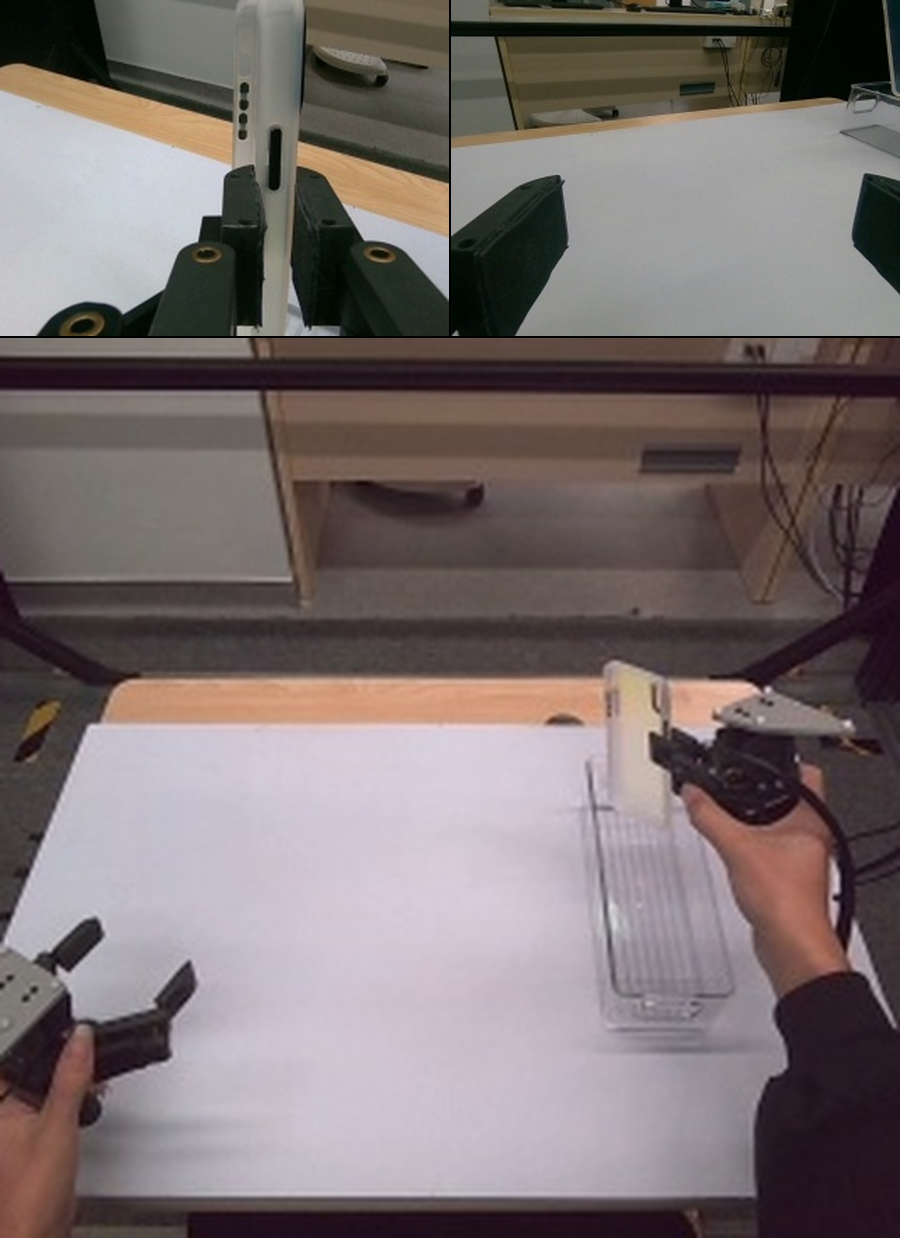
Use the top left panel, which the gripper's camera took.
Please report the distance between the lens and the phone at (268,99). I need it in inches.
3.3 in

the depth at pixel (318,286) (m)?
0.078 m

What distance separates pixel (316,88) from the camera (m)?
1.724 m

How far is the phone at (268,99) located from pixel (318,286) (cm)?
4.3 cm

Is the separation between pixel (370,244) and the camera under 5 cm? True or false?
false

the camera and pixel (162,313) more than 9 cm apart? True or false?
false

